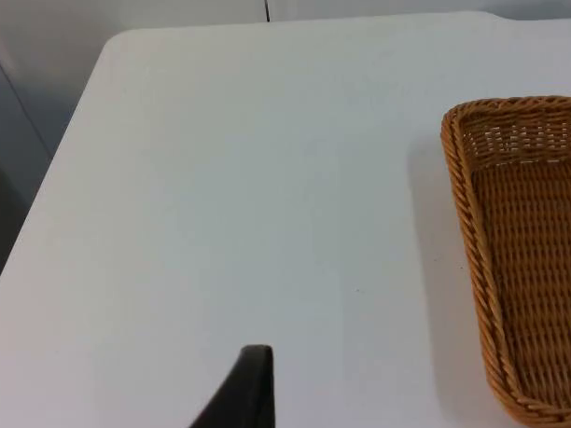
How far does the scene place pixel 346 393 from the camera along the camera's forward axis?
16.06 inches

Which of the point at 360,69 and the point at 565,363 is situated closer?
the point at 565,363

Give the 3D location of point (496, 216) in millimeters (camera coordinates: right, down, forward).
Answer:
(182, 2, 494)

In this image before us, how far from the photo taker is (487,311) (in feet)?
1.251

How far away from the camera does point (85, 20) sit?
75.5 centimetres

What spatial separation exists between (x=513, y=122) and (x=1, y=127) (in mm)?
747

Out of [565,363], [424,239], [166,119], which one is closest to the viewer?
[565,363]

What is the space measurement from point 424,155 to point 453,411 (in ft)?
0.848

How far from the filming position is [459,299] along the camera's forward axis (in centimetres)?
45.0

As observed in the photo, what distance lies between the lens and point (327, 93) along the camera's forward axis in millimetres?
644

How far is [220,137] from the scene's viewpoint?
609mm

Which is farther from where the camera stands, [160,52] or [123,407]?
[160,52]

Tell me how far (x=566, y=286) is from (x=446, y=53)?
1.114 ft

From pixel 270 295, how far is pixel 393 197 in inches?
5.97

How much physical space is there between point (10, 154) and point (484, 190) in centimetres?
75.6

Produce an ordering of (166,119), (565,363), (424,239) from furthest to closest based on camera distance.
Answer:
(166,119) → (424,239) → (565,363)

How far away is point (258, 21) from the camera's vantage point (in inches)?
29.62

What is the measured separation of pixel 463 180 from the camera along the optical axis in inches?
18.19

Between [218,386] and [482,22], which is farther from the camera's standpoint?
[482,22]

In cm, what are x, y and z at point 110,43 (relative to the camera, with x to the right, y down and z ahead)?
(-22.8, -22.2, 75.8)

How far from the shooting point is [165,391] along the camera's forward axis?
422 mm

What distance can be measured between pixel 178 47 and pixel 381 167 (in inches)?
13.17

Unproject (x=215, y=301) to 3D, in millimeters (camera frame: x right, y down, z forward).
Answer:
(-58, 72, 471)
